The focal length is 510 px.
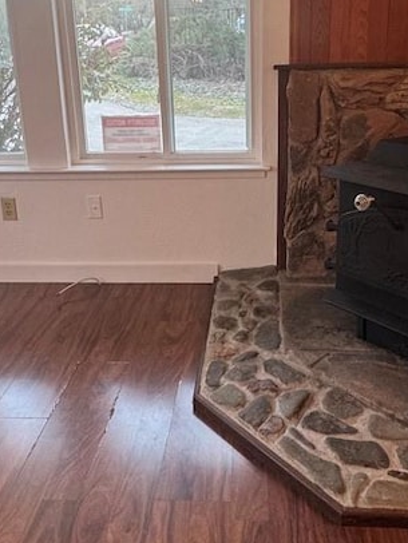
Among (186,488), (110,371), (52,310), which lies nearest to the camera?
(186,488)

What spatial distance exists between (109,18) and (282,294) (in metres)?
1.47

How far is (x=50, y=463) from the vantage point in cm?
166

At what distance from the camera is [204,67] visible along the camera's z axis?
222cm

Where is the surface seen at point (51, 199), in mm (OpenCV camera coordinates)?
(-738, -367, 2492)

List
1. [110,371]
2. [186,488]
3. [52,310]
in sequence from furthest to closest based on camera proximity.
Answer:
1. [52,310]
2. [110,371]
3. [186,488]

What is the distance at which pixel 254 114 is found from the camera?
225 cm

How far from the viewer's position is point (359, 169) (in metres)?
1.71

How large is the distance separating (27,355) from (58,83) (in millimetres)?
1177

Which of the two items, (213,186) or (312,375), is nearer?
(312,375)

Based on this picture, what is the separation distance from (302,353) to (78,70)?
5.24 ft

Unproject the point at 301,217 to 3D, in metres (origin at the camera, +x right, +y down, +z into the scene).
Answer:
(0.44, -0.26, 2.29)

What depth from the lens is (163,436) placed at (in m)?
1.72

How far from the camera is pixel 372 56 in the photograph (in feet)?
6.55

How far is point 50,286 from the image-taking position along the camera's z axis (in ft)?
8.61

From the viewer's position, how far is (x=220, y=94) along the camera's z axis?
2265 millimetres

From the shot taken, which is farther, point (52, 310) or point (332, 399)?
point (52, 310)

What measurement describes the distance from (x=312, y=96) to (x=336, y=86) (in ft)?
0.36

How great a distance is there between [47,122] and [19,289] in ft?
2.75

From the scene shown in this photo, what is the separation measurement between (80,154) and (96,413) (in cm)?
123

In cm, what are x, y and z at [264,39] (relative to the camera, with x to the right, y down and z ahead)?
(26, -100, 204)

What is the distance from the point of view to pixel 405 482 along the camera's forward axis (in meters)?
1.46

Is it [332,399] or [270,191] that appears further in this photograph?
[270,191]
